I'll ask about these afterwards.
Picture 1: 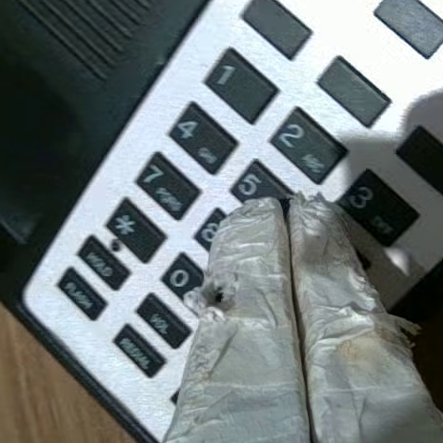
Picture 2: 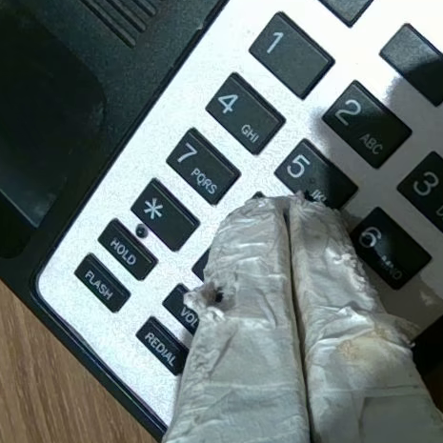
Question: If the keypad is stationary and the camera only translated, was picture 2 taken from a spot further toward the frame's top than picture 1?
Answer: no

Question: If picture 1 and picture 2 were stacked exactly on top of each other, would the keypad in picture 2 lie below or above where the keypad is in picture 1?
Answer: above

